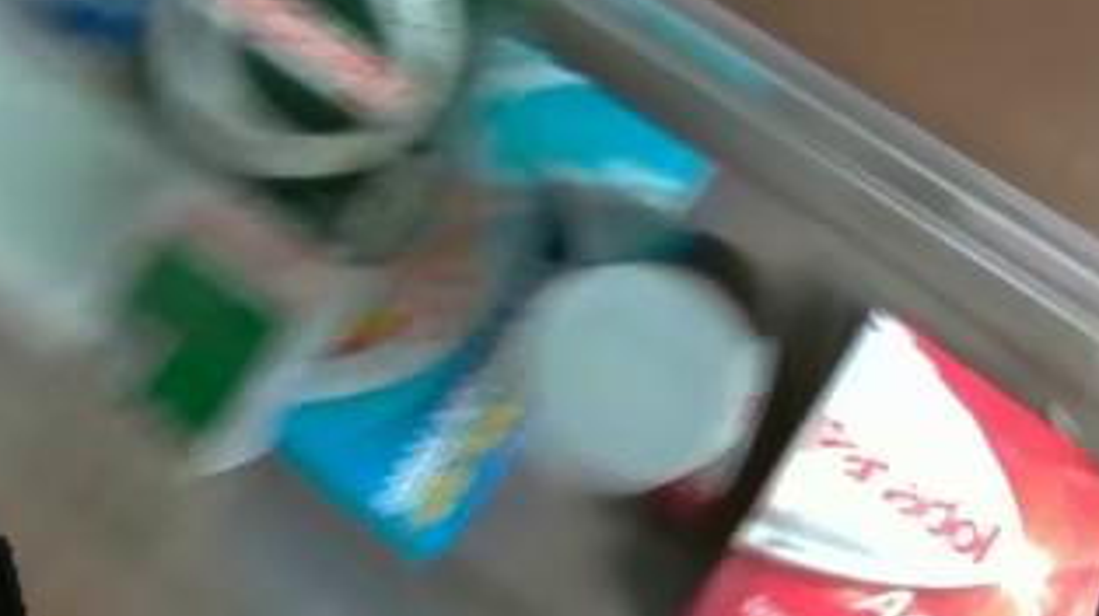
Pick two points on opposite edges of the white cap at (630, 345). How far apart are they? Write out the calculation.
True size ≈ 4.3 cm
Edge pixels: (608, 268), (669, 477)
Size in pixels = sqrt((669 - 608)^2 + (477 - 268)^2) = 218 px
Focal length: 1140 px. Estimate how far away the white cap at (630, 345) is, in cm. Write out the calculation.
Depth = focal length * true size / size in pixels = 1140 * 4.3 / 218 = 22.5 cm
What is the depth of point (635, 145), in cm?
25.1
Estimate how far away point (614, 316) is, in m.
0.230
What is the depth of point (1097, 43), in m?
0.263
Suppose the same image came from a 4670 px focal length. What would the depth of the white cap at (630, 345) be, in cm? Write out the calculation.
Depth = focal length * true size / size in pixels = 4670 * 4.3 / 218 = 92.1 cm
